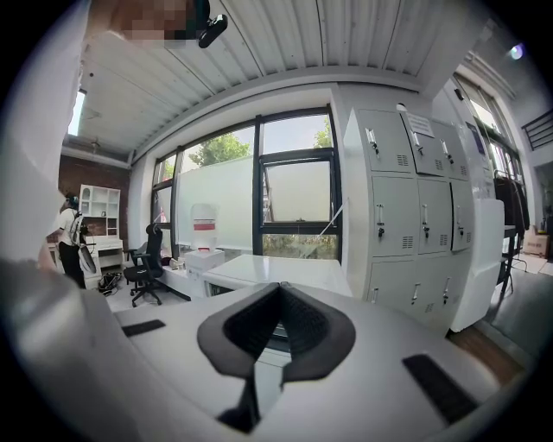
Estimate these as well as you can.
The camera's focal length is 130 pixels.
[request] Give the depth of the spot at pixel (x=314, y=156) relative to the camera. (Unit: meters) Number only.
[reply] 1.4
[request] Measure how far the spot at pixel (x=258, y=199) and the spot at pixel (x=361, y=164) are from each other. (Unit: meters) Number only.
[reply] 1.1
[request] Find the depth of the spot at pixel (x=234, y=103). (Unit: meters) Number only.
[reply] 1.3
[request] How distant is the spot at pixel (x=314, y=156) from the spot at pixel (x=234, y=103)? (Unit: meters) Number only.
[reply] 1.3
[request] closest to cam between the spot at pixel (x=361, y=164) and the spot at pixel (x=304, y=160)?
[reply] spot at pixel (x=361, y=164)
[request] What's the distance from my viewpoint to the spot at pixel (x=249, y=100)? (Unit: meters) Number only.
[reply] 1.3
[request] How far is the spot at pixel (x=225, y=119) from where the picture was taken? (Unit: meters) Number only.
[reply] 1.5
